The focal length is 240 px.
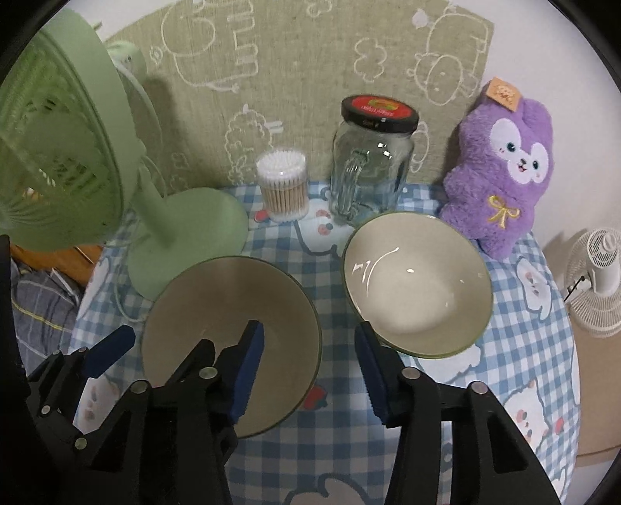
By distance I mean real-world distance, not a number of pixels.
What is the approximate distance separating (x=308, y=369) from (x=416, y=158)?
11.59 inches

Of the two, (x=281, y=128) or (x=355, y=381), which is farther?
(x=281, y=128)

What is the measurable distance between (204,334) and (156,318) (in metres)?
0.042

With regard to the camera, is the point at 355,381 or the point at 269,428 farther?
the point at 355,381

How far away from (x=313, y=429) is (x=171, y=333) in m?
0.136

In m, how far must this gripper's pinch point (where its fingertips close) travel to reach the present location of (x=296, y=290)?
0.036

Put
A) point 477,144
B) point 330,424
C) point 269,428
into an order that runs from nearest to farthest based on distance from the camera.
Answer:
1. point 269,428
2. point 330,424
3. point 477,144

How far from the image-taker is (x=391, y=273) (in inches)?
8.02

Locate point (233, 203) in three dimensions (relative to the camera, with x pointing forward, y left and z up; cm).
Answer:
(28.2, 9.5, 7.9)

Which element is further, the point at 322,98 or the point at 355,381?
the point at 322,98

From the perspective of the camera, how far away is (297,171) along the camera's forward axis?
0.757ft

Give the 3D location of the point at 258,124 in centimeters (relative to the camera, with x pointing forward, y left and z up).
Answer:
(24.7, 6.1, 17.0)

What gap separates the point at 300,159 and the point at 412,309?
18.7 cm

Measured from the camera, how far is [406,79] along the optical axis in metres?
0.189

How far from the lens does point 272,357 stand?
0.543 feet

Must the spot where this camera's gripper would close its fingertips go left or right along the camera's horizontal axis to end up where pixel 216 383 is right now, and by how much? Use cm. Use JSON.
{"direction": "left", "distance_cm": 3.3}

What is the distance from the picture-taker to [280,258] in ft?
0.832

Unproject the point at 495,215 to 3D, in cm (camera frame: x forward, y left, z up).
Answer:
(20.5, -21.0, 5.8)

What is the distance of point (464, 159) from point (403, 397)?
281 mm

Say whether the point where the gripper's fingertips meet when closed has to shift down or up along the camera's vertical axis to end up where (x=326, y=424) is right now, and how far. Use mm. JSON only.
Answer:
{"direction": "down", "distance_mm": 93}

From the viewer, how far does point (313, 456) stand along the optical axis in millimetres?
150

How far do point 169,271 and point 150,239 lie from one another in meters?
0.065

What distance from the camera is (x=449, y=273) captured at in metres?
0.190

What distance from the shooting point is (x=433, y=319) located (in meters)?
0.189

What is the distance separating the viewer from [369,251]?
0.627ft

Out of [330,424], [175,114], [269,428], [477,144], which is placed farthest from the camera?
[175,114]

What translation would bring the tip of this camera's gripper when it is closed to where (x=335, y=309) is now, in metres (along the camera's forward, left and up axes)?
(0.091, -0.024, -0.004)
